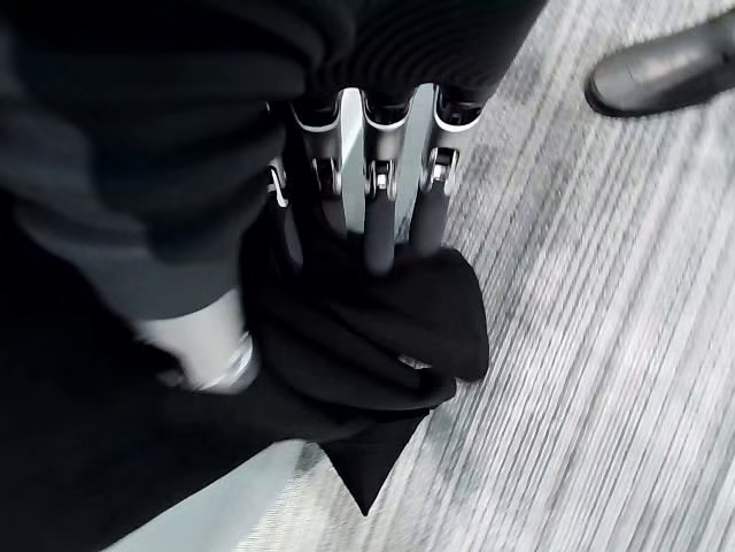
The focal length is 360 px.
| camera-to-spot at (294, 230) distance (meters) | 0.173 |
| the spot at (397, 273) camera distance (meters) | 0.201 |
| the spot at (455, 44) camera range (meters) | 0.071 |
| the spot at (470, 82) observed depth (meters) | 0.087 |
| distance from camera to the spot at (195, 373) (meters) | 0.137 |
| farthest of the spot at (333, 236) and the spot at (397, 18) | spot at (333, 236) |
